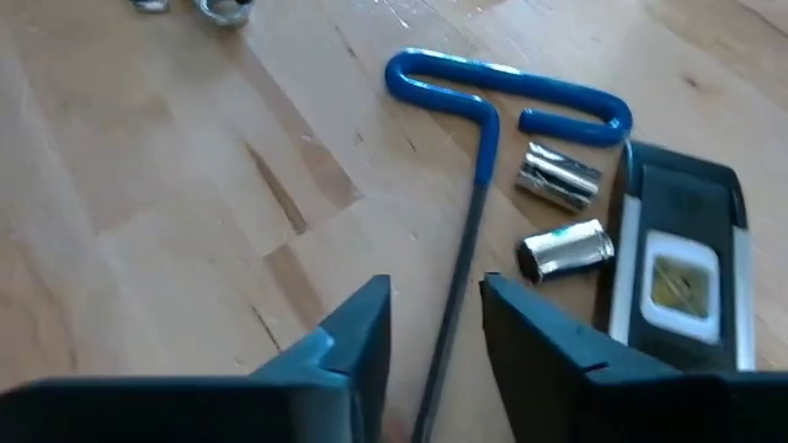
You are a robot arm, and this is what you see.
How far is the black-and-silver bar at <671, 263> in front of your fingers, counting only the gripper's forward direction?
2.0 centimetres

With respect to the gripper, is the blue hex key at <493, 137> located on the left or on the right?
Right

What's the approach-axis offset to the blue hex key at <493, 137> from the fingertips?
6.8 centimetres

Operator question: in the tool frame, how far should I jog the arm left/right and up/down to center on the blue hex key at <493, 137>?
2.6 centimetres to the right and 3.2 centimetres up

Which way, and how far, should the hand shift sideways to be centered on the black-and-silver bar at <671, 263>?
7.6 centimetres to the right

